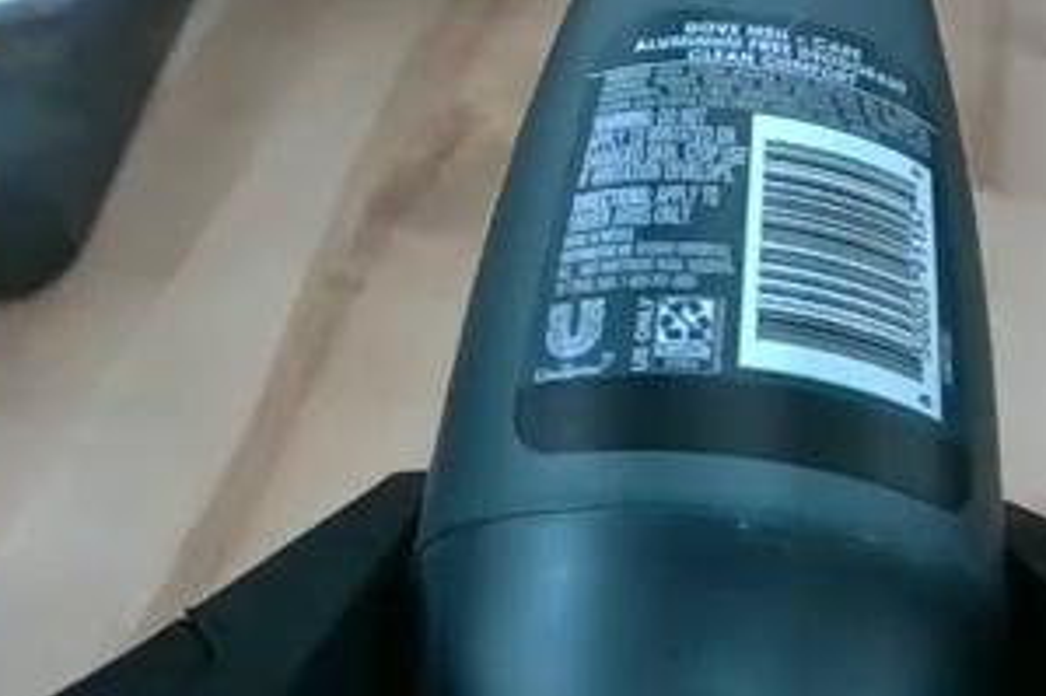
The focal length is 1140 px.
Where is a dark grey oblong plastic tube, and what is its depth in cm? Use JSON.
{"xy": [711, 655], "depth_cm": 6.5}
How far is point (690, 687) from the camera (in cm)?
6.4
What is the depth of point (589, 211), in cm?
7.7
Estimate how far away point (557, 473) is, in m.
0.07
